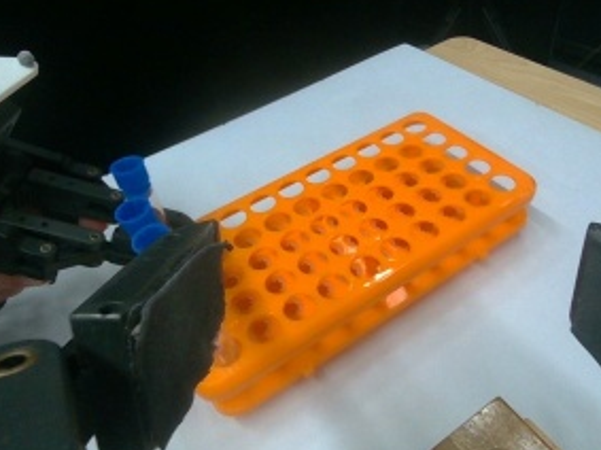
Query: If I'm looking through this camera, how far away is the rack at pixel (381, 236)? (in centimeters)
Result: Around 28.1 cm.
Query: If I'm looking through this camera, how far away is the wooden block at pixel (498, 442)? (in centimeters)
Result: Around 15.2 cm.
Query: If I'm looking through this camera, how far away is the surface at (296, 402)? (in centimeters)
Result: Around 26.8 cm.
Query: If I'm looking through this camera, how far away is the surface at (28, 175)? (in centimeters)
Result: Around 26.4 cm.
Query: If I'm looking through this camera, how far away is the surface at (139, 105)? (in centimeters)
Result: Around 108.2 cm.
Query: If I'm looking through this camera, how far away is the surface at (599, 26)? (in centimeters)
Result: Around 128.4 cm.
